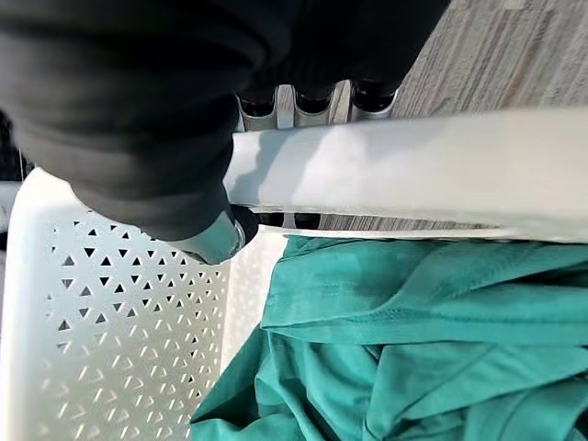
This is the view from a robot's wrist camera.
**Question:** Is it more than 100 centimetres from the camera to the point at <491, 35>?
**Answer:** nope

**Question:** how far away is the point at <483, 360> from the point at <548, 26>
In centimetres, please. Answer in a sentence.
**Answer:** The real-world distance between the point at <548, 26> and the point at <483, 360> is approximately 69.7 centimetres.

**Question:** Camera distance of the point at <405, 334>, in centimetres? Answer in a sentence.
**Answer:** The distance from the camera to the point at <405, 334> is 12.8 centimetres.

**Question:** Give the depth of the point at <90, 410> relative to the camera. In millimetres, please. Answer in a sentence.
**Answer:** The range from the camera to the point at <90, 410> is 163 millimetres.

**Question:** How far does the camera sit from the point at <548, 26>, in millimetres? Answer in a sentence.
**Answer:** Looking through the camera, the point at <548, 26> is about 503 millimetres away.

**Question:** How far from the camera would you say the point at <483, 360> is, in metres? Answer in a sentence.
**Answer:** Seen from the camera, the point at <483, 360> lies at a depth of 0.115 metres.

